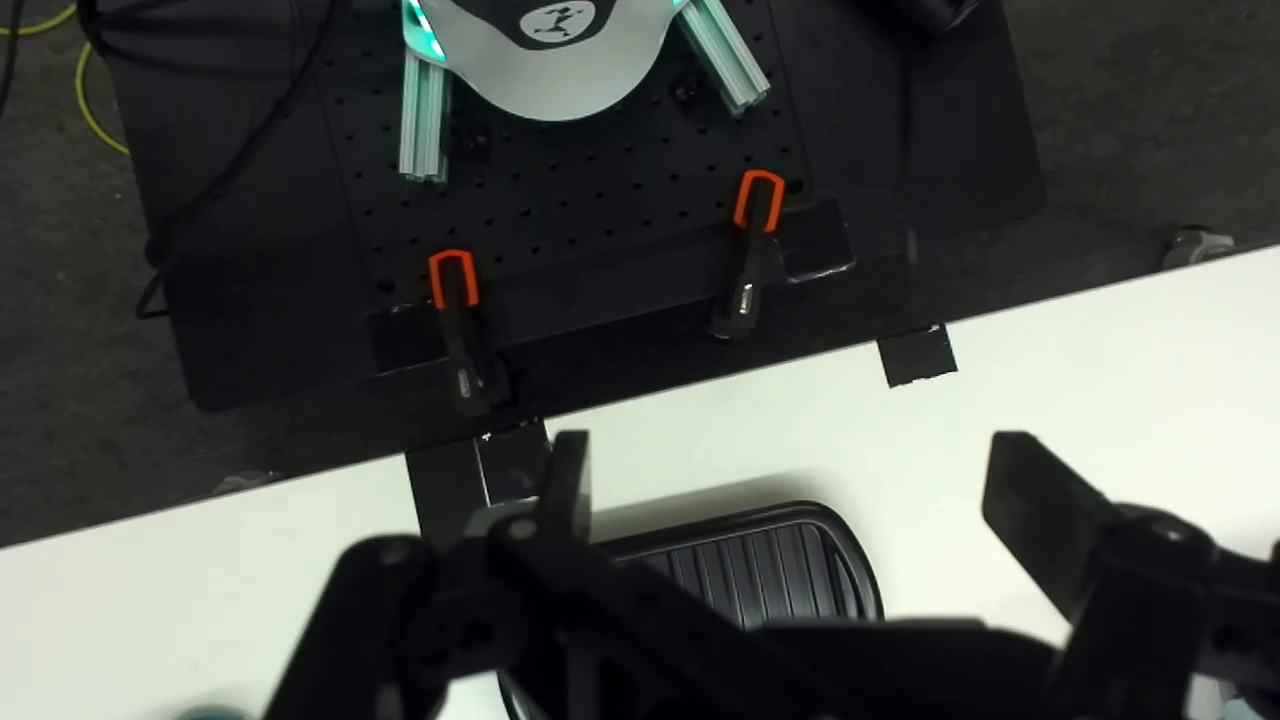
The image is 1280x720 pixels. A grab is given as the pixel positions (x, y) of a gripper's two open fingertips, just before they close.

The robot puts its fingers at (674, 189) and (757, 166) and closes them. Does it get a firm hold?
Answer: No

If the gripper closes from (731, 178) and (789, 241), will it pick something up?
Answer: No

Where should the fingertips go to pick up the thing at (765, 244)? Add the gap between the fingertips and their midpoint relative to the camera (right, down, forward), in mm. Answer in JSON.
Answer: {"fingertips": [[718, 258], [783, 292]], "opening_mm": 50, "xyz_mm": [73, -59, 496]}

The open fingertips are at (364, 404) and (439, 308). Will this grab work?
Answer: No

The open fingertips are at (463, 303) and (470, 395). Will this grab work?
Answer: No

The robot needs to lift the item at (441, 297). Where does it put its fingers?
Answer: [[433, 357], [504, 285]]

